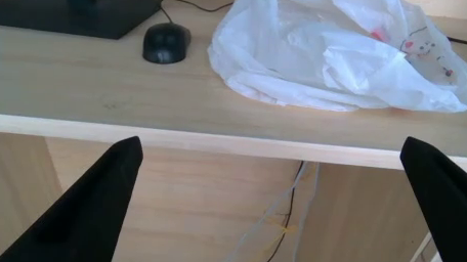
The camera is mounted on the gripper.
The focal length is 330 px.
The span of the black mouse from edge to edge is 0.046 metres.
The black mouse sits 0.371 metres from the camera.
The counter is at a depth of 0.267 metres.
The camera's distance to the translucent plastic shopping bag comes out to 0.243 metres.
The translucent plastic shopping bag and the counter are 0.082 metres apart.
